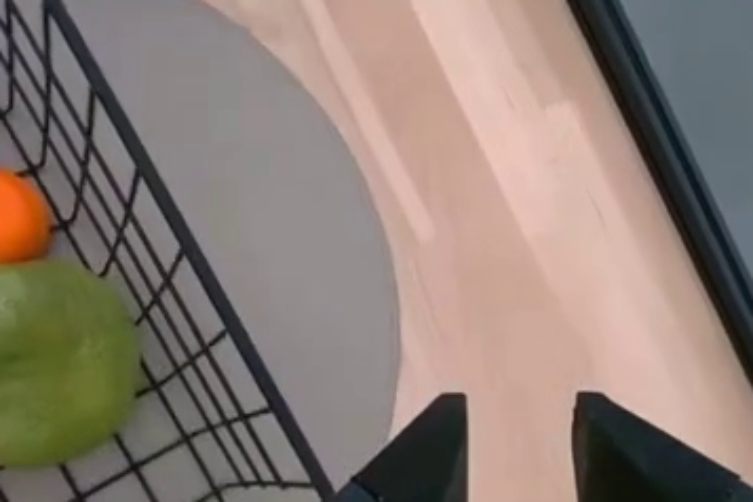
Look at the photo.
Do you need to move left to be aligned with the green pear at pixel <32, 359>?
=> Yes.
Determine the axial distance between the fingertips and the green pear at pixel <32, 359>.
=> 11.5 cm.
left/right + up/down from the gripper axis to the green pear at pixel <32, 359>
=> Left: 15.1 cm, then down: 3.9 cm.
